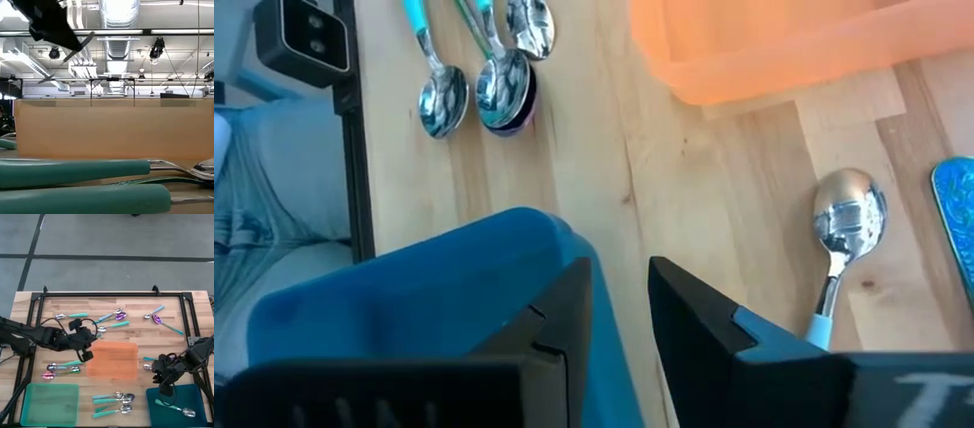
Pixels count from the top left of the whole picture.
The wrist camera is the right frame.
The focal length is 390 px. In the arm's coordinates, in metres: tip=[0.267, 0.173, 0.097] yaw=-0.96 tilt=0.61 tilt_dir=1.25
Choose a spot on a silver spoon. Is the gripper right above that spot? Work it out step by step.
Silver spoon: pixel (842, 220)
Going straight down, the gripper lands at: (687, 269)
Error right in the image: about 0.071 m
Error up in the image: about 0.023 m
Image right, in the arm's axes = (cos(yaw), sin(yaw)) = (cos(-0.96), sin(-0.96)) = (0.574, -0.819)
Image up, in the arm's axes = (-sin(yaw), cos(yaw)) = (0.819, 0.574)
Move = error right * image right + error up * image up = 0.071 * (0.574, -0.819) + 0.023 * (0.819, 0.574) = (0.060, -0.045) m
Goal = tip + move = (0.267, 0.173) + (0.060, -0.045) = (0.327, 0.128) m
Length of the move = sqrt(0.060^2 + (-0.045)^2) = 0.075 m
Lined up (within 0.02 m)? 0.075 >= 0.02, so no
